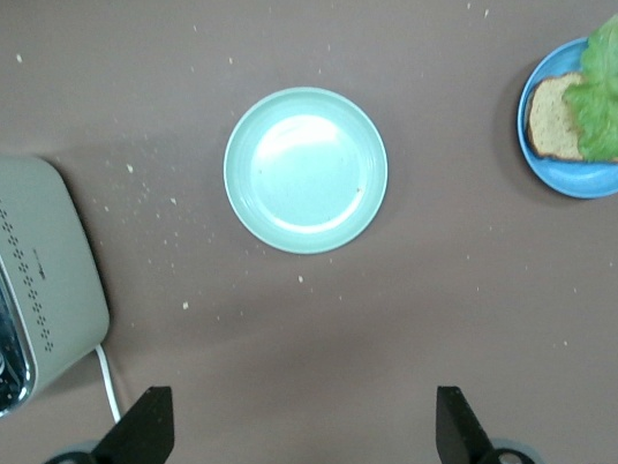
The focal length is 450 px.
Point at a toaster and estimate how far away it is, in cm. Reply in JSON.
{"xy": [35, 313], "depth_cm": 41.2}
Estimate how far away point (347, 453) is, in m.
0.614
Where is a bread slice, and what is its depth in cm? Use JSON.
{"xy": [552, 126], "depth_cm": 56.4}
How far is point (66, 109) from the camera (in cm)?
53.5
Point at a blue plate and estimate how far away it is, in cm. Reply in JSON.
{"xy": [306, 161], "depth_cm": 55.9}
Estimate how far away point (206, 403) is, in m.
0.590
